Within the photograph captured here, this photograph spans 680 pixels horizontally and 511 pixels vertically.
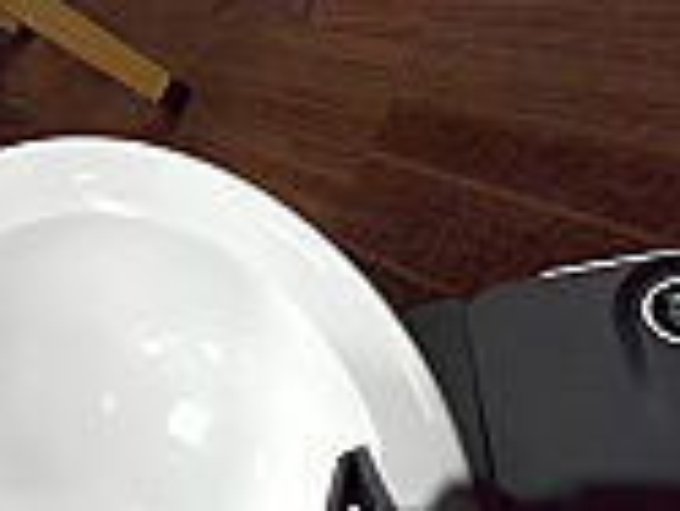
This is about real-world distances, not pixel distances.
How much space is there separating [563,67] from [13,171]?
2.638 feet

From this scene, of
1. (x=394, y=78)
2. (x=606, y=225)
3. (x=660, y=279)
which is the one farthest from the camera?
(x=394, y=78)

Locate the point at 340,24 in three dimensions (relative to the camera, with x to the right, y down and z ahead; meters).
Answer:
(-0.001, -0.475, 1.007)

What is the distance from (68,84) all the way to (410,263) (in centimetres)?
134.8

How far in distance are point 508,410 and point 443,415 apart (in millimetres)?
356

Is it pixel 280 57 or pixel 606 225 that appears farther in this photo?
pixel 280 57

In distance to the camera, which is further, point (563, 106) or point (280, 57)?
point (280, 57)

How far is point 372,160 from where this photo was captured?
907 mm

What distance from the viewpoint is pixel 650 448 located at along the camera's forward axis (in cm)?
39.5

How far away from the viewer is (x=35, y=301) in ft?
0.569

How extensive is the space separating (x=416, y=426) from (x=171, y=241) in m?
0.100

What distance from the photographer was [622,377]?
1.360 feet

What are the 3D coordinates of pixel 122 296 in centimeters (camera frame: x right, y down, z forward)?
(-7.9, 1.5, 17.6)

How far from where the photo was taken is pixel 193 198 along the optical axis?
0.538ft

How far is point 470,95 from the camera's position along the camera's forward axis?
2.750 feet

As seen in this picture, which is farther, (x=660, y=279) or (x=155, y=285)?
(x=660, y=279)

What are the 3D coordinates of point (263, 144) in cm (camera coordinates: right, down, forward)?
(-16.5, -24.1, 105.5)

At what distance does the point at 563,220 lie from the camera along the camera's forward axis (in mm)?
733

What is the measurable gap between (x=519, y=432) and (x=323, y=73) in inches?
31.29

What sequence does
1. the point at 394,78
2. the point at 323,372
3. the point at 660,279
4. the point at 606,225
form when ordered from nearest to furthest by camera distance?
1. the point at 323,372
2. the point at 660,279
3. the point at 606,225
4. the point at 394,78

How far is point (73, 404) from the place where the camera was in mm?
172

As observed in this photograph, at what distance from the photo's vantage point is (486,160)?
804 mm

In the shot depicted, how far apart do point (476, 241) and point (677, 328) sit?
1.315ft
